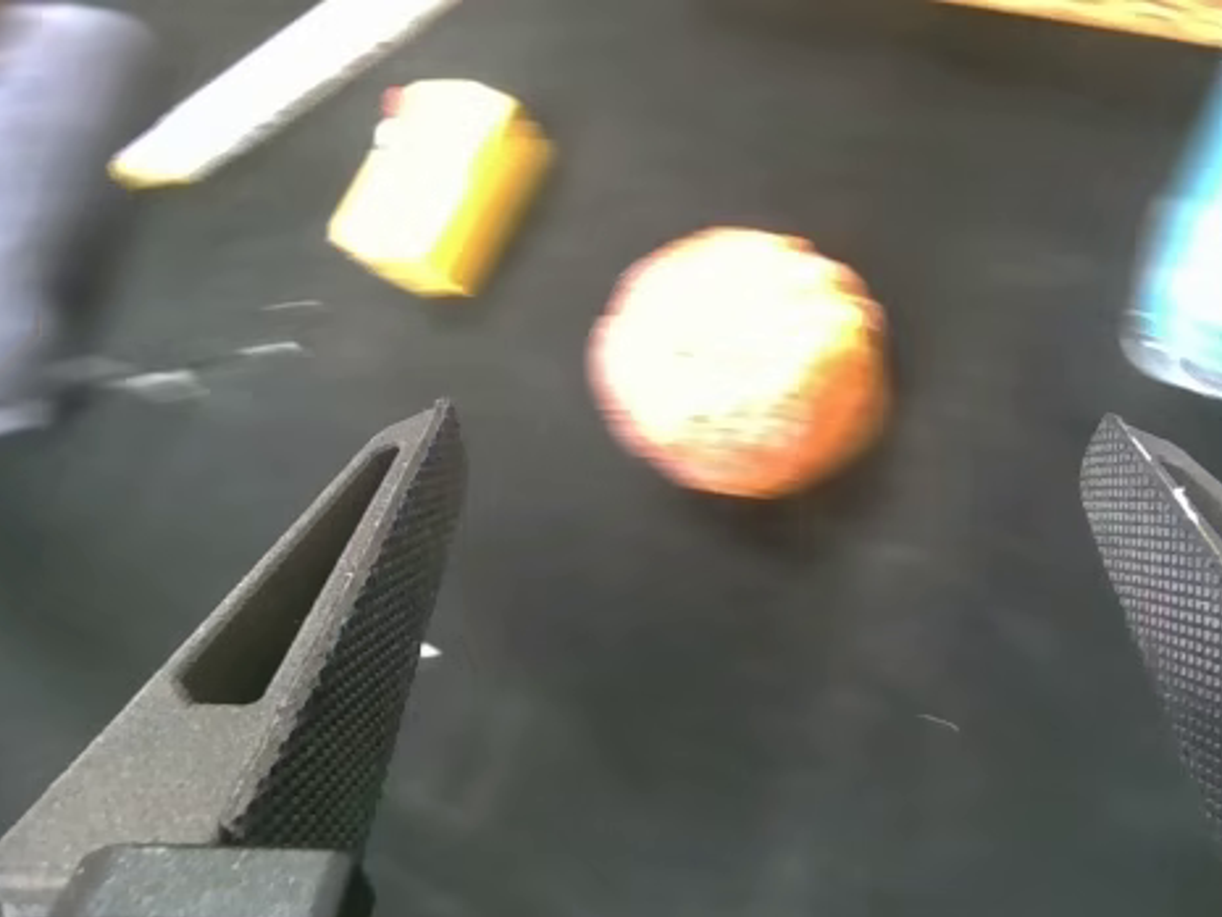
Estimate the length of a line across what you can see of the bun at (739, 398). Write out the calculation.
True size ≈ 7.7 cm
Opposite edges: (739, 229), (739, 495)
Size in the image = 495 − 229 = 266 px
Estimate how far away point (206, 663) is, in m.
0.083
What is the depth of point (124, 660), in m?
0.319
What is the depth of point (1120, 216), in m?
0.252
